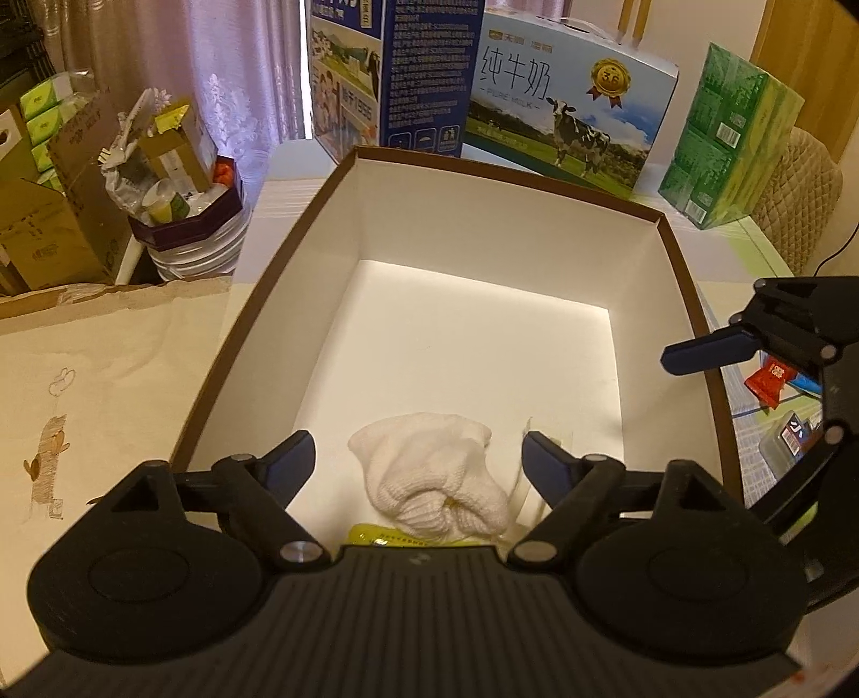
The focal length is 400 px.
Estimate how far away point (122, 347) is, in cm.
60.1
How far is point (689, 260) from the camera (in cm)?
41.6
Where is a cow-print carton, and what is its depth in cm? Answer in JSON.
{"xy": [574, 105], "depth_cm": 39.3}
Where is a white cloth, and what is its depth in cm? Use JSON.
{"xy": [428, 478], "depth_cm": 19.6}
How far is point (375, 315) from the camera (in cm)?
32.5
